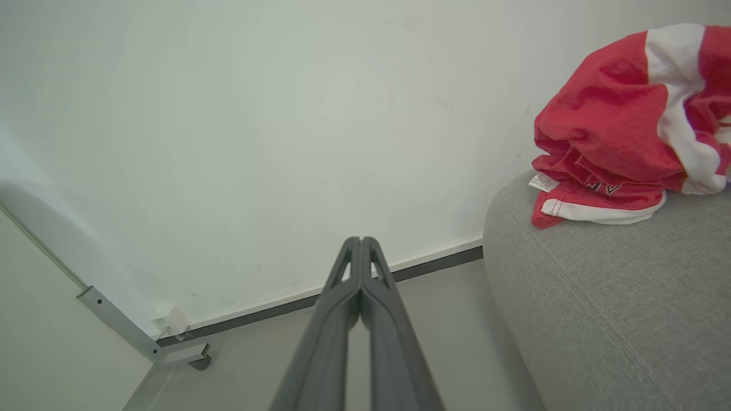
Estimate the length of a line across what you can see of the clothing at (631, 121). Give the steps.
Actual size ≈ 16.1 cm
Opposite edges: (631, 35), (631, 222)
Apparent size = 222 − 35 = 187 px
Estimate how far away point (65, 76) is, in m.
0.57
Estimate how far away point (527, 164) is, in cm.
63.6
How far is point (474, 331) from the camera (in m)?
0.61
